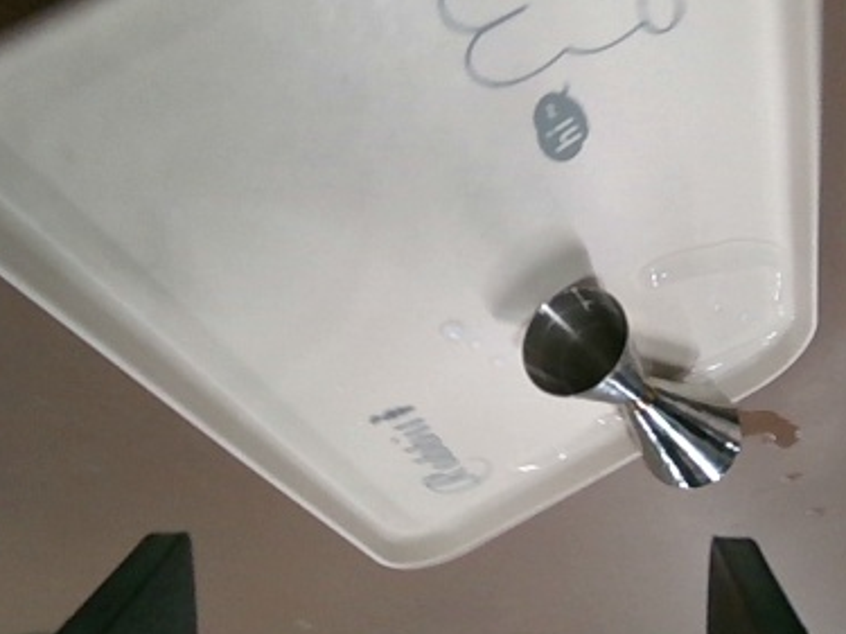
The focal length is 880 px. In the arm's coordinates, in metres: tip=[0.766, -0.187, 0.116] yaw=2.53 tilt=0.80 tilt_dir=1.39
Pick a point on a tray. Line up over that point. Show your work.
Tray: pixel (228, 159)
Spot straight below the gripper: (296, 206)
Gap right in the picture ≈ -0.013 m
Gap up in the picture ≈ 0.022 m
Picture right, in the arm's axes = (cos(yaw), sin(yaw)) = (cos(2.53), sin(2.53)) = (-0.819, 0.574)
Picture up, in the arm's axes = (-sin(yaw), cos(yaw)) = (-0.574, -0.819)
Move = gap right × picture right + gap up × picture up = -0.013 × (-0.819, 0.574) + 0.022 × (-0.574, -0.819) = (-0.002, -0.025) m
New position = tip + move = (0.766, -0.187) + (-0.002, -0.025) = (0.764, -0.212) m
Distance to move = √((-0.002)² + (-0.025)²) = 0.025 m
Lined up to begin with (within 0.02 m)? 0.025 ≥ 0.02, so no
